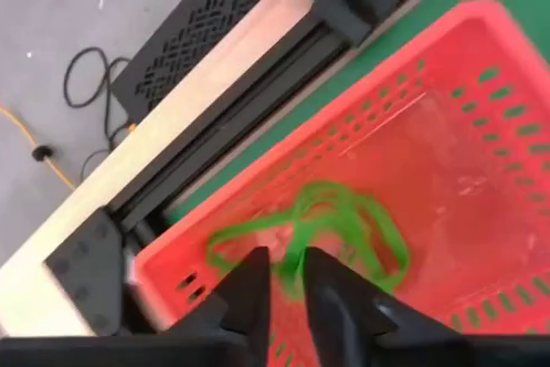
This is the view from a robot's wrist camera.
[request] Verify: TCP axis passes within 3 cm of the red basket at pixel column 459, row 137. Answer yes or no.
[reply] No
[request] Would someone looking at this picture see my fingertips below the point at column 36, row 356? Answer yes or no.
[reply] No
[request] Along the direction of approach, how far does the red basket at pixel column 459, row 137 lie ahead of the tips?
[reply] Around 2.0 in
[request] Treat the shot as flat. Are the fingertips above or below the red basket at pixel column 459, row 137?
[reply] Below
